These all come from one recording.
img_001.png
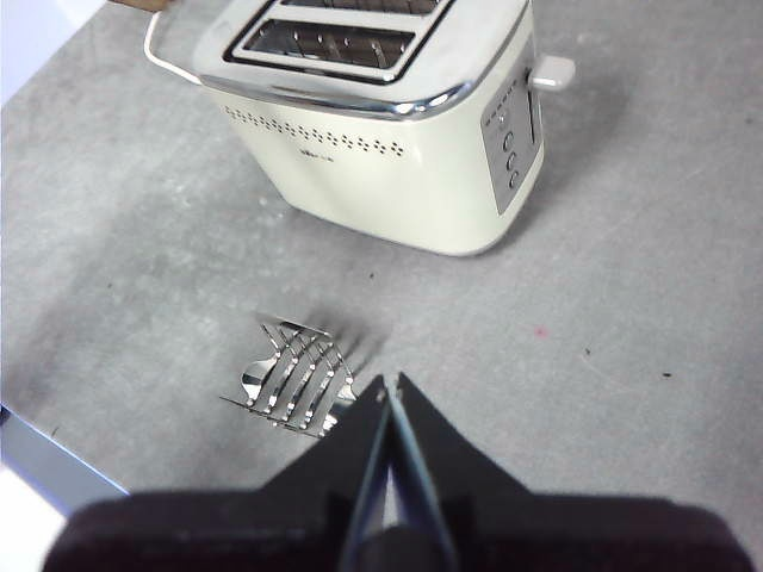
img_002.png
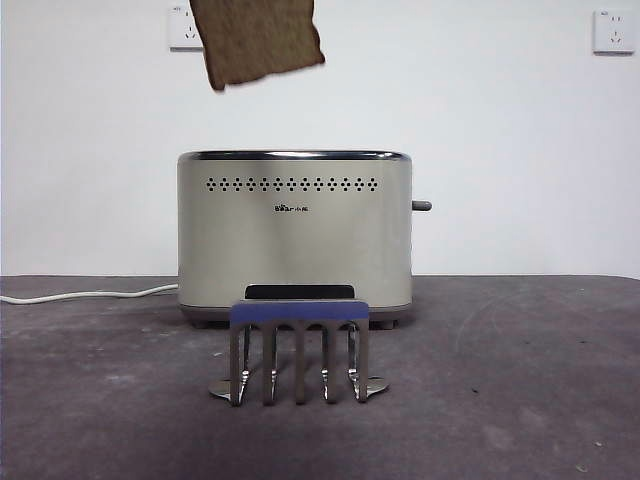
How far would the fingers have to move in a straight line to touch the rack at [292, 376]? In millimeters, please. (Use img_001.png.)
346

